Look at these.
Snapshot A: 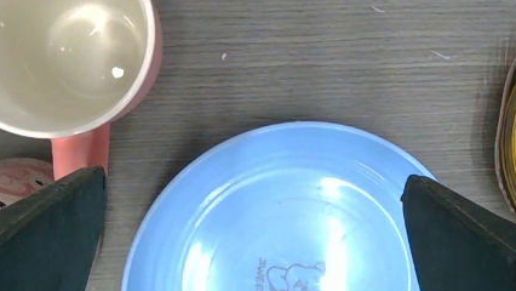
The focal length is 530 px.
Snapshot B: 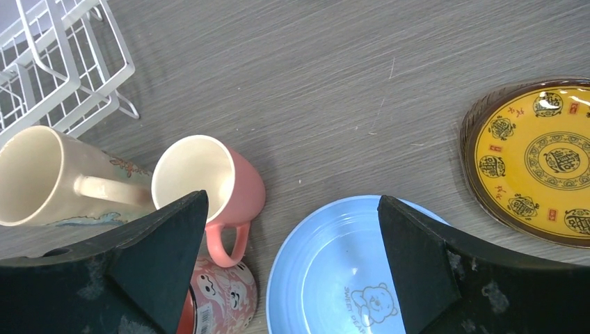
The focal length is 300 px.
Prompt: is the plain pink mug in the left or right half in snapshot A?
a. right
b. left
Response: b. left

